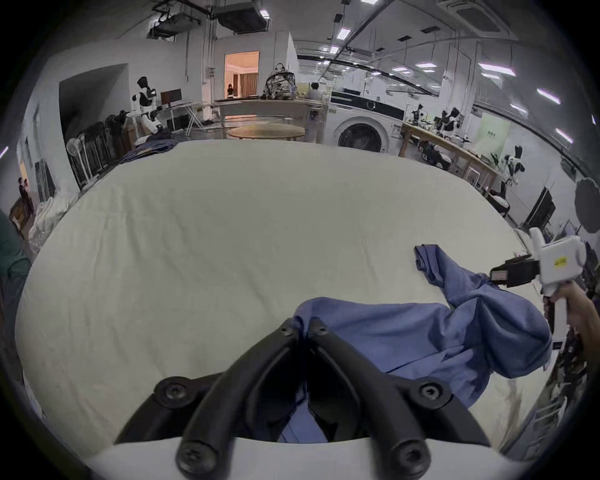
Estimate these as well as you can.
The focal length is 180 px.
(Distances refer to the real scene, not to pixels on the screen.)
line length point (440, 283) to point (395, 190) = 32.6 centimeters
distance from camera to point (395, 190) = 47.5 centimeters
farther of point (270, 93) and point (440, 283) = point (270, 93)
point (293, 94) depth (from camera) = 109.9 centimeters
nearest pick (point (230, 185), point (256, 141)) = point (230, 185)
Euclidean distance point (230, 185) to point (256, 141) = 43.9 centimeters
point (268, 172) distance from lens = 45.6 centimeters
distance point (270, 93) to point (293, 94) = 18.7 centimeters
